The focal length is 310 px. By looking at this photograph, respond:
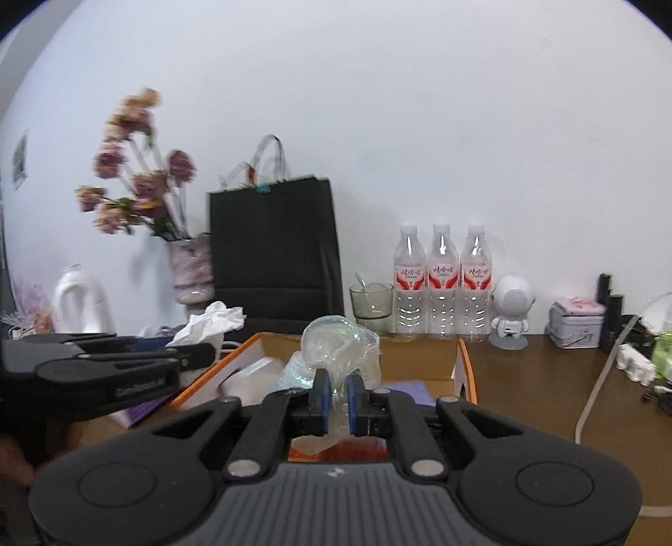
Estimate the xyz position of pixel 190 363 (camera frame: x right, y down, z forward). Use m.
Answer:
(-0.096, 0.039, 0.185)

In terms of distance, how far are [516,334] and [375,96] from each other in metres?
0.547

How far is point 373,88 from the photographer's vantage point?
518mm

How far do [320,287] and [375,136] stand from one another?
0.320 m

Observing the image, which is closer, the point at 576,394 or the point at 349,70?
the point at 576,394

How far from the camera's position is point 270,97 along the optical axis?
57.8cm

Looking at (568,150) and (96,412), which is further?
(568,150)

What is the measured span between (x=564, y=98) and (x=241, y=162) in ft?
2.395

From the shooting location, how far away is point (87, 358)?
0.437 feet

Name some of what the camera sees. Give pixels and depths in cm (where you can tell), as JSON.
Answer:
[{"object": "box", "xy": [464, 370], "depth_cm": 36.5}, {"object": "purple sheet", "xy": [410, 389]}, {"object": "crumpled clear plastic bag", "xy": [340, 345]}, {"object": "glass cup", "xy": [372, 300]}, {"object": "tin", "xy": [578, 324], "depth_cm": 46.8}, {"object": "tissue", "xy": [214, 321], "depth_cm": 23.1}]

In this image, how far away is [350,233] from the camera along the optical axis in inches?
24.90

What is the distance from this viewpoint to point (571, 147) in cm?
43.5

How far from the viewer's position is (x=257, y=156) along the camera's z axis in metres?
0.612

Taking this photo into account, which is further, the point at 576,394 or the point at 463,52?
the point at 463,52

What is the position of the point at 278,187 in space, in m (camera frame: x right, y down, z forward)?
(-0.111, -0.213, 0.542)

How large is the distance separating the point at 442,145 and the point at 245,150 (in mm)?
433

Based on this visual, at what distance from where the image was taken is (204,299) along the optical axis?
0.659 m

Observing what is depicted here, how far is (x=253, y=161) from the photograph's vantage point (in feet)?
1.992
